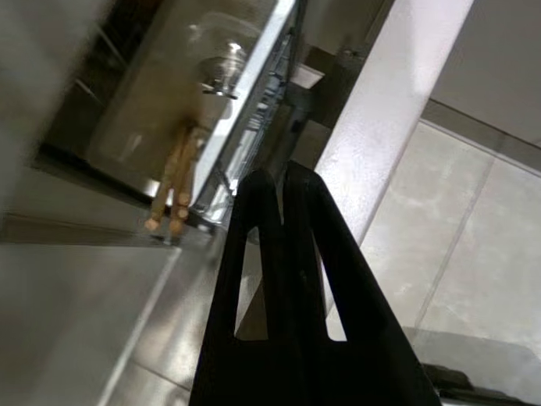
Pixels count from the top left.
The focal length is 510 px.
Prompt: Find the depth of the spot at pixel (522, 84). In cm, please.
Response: 66.6 cm

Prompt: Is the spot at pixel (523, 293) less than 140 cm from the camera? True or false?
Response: True

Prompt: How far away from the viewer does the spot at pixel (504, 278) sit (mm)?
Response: 896 mm

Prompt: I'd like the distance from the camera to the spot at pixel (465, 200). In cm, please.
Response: 90.1 cm

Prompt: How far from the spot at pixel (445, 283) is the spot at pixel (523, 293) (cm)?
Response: 12.9 cm

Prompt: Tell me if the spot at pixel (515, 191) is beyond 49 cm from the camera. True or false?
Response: True

